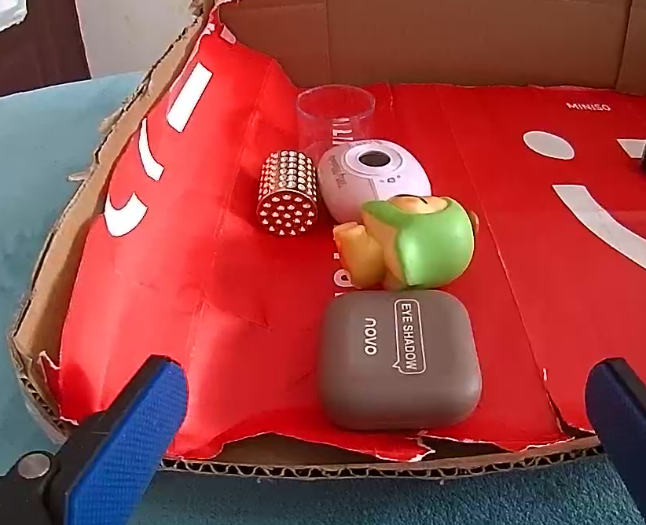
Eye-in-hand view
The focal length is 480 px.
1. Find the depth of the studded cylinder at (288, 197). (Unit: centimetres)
19.4 centimetres
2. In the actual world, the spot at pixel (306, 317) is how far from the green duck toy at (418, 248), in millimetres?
50 millimetres
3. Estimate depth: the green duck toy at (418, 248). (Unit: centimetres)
15.3 centimetres
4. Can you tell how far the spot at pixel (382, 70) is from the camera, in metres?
0.303 metres
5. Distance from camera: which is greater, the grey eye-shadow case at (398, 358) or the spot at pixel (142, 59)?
the spot at pixel (142, 59)
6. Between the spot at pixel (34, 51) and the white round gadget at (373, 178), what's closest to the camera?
the white round gadget at (373, 178)
